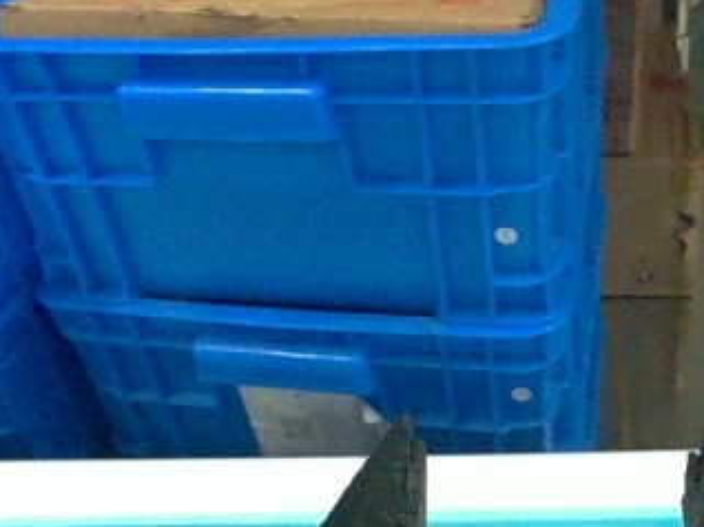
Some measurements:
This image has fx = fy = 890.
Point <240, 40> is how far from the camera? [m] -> 0.417 meters
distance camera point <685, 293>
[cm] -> 92.7 centimeters
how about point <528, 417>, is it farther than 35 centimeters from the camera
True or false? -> true
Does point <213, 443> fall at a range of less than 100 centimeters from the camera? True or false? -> true
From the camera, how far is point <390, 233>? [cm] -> 45.7 centimeters
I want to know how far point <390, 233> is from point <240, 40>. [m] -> 0.119 meters
